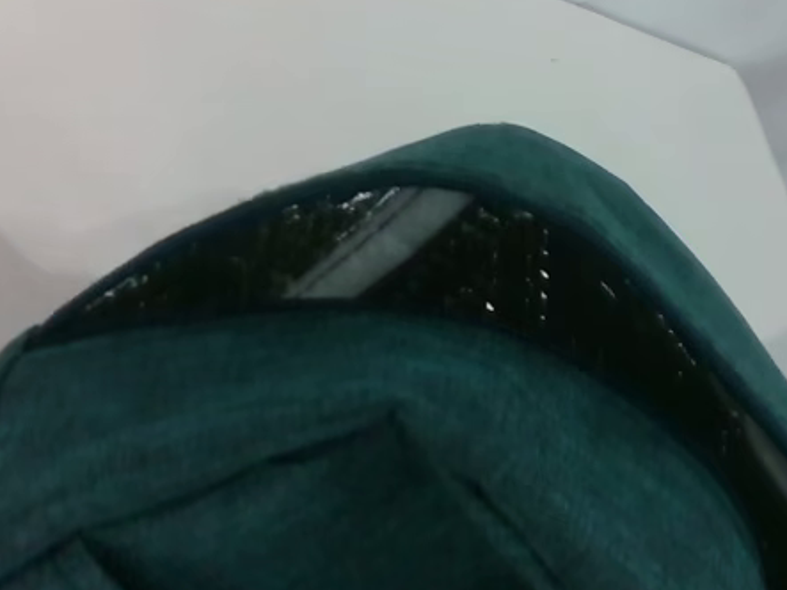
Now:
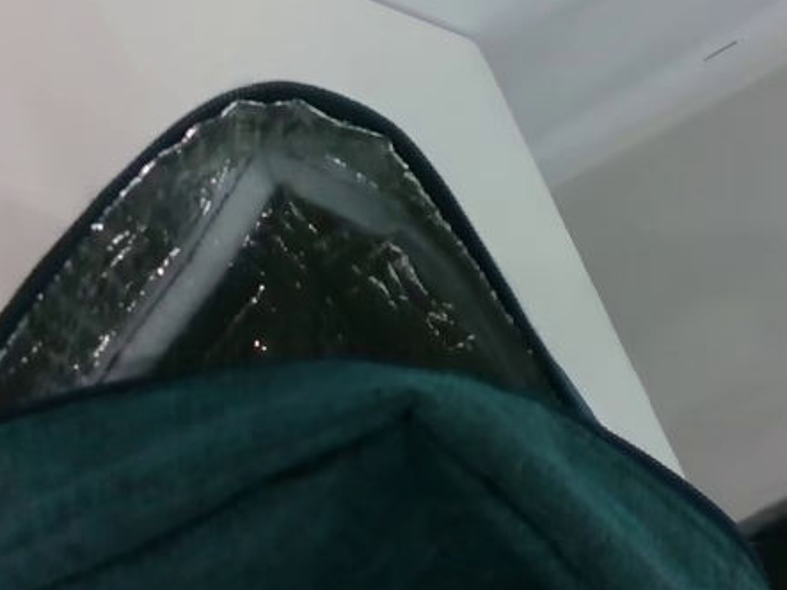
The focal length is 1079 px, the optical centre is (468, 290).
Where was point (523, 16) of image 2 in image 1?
[786, 45]
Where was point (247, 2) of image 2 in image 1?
[521, 33]
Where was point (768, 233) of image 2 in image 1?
out of view
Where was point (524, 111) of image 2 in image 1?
[779, 136]
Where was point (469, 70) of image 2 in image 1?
[727, 97]
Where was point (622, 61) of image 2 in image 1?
out of view
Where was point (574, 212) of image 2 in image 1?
out of view
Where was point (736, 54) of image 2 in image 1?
out of view
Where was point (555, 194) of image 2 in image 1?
out of view
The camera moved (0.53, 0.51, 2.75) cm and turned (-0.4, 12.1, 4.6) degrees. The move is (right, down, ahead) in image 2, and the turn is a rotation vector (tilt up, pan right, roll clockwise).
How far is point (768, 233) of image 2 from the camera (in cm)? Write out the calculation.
In image 1: out of view, so can't triangulate
Depth: about 155.8 cm
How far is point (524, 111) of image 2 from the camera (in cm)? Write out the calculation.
In image 1: (779, 136)
Lens distortion: small
Without the rotation = (779, 136) rotated by (0.4, -12.1, -4.6) degrees = (530, 119)
Disparity in y = 119 - 111 = 8 px, too small to triangulate
Depth: about 113.9 cm
